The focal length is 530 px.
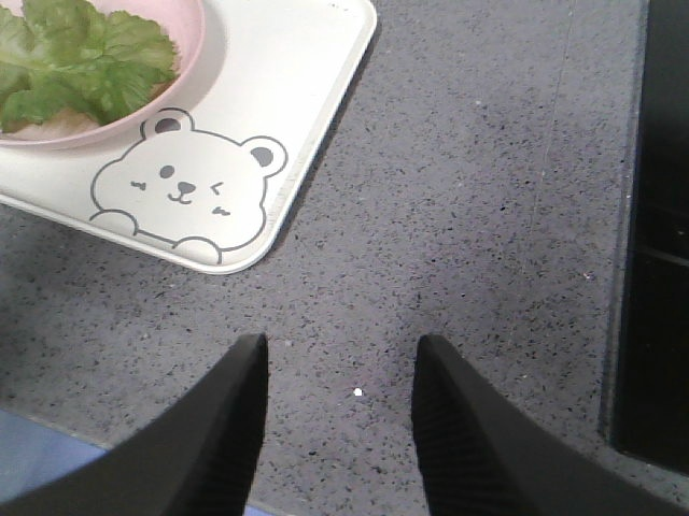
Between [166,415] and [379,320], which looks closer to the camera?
[166,415]

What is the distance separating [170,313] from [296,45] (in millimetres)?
231

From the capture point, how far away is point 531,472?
0.223 ft

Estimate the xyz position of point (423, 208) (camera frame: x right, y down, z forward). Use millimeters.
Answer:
(51, -21, 347)

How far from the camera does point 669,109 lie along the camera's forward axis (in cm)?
39.6

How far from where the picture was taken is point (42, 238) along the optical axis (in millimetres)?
323

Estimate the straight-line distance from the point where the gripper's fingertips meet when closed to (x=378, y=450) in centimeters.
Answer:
17.0

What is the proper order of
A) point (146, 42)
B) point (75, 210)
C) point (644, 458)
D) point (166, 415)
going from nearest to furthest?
point (166, 415) < point (644, 458) < point (75, 210) < point (146, 42)

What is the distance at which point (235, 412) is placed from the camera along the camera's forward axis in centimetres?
8.5

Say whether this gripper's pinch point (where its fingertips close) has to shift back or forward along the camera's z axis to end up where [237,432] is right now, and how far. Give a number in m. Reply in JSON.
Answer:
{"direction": "back", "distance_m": 0.033}

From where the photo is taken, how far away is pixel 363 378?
289 millimetres

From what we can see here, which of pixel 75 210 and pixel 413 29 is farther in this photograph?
pixel 413 29

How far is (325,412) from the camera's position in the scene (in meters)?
0.28

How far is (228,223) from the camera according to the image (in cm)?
33.3

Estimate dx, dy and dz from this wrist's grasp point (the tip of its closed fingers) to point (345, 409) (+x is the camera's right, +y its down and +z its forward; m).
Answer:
(-0.001, 0.059, 0.160)

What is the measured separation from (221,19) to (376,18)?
0.401 feet

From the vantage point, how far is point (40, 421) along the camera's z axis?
0.27m

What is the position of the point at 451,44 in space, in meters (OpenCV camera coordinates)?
(0.084, -0.157, 0.426)

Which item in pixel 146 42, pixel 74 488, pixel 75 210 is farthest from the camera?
pixel 146 42

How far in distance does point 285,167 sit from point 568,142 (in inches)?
7.95

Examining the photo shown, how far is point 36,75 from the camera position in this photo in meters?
0.36

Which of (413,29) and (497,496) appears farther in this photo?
(413,29)

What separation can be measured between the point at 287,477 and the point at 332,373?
0.183 feet

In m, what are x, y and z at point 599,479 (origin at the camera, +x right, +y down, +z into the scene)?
(0.031, 0.030, 0.067)

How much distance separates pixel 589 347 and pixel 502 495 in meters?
0.27

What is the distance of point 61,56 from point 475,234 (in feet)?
1.00

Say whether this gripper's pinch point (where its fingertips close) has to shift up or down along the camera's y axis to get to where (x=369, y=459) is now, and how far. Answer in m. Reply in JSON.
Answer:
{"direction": "down", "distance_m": 0.080}
